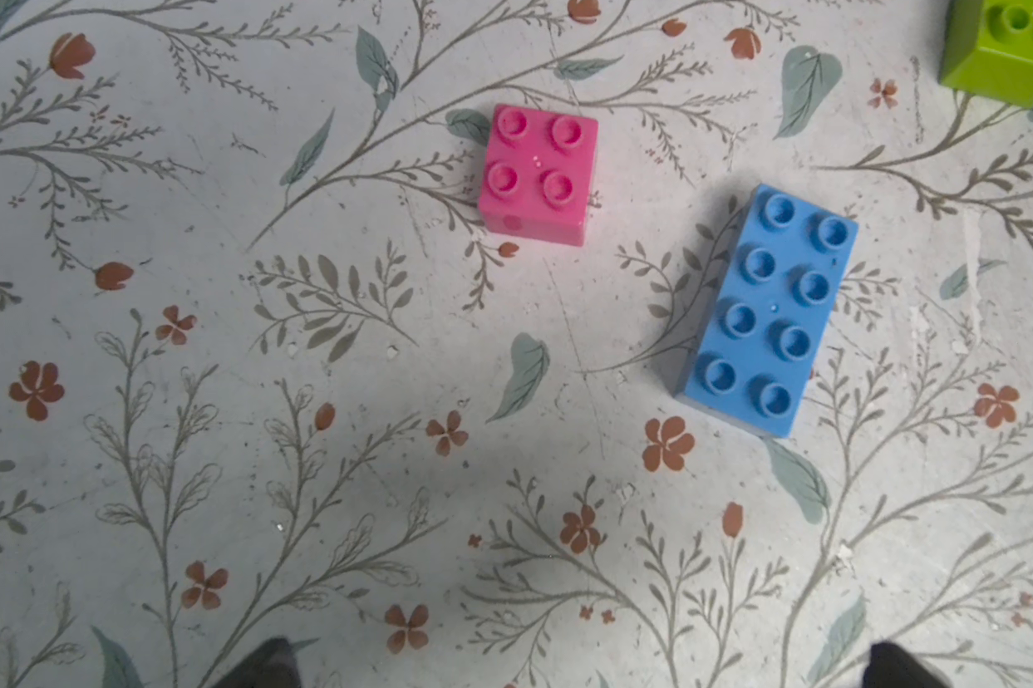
Looking from the bottom of the picture upward, is the long light blue brick at 769,308 seen later than the pink brick at 538,174? no
Approaching the long light blue brick at 769,308 to sweep it apart from the pink brick at 538,174: come at it from the left or right, in camera terms? left
So that the arms' paths don't cross, which object should the right-hand arm in the image handle, the long light blue brick at 769,308 or the pink brick at 538,174? the long light blue brick
